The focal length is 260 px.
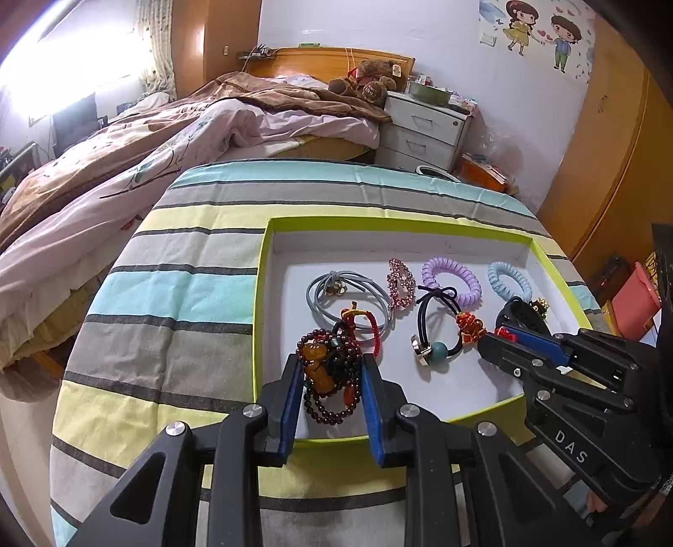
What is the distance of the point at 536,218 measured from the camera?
1.139 ft

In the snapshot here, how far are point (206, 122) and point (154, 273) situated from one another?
529 mm

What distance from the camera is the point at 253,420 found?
0.242 feet

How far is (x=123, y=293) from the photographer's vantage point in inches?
6.02

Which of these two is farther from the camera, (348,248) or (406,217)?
(406,217)

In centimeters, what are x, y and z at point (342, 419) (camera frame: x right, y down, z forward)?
(0.4, 6.3, 11.9)

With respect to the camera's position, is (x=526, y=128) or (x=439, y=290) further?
(x=526, y=128)

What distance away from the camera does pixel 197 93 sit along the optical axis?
1309 millimetres

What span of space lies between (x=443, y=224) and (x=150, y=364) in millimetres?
247

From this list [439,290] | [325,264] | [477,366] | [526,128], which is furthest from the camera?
[526,128]

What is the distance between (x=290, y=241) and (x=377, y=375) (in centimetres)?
12.9

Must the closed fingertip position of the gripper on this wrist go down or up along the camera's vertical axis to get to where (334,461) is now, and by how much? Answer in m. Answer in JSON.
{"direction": "down", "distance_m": 0.050}

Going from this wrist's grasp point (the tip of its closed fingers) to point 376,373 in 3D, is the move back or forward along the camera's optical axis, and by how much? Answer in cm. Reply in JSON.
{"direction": "back", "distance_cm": 2.7}

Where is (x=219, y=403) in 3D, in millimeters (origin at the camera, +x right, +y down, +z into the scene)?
(-62, 59, 121)

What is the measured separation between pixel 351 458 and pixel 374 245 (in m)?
0.159

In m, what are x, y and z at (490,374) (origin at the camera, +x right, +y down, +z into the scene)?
(0.109, 0.055, 0.150)

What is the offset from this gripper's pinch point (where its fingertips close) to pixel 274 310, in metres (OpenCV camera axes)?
(-0.038, -0.025, 0.034)

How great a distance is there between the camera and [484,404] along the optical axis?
0.444 ft

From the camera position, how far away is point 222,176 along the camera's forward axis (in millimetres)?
284

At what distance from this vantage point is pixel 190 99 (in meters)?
1.268

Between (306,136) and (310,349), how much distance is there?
0.902m

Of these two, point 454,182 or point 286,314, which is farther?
point 454,182

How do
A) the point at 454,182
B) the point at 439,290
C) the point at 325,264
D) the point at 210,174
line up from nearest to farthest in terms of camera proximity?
the point at 439,290 → the point at 325,264 → the point at 210,174 → the point at 454,182

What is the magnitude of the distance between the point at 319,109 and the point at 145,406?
1.118 m

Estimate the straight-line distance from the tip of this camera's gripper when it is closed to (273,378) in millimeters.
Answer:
35

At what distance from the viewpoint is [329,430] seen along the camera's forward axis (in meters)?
0.121

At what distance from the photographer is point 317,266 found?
0.642ft
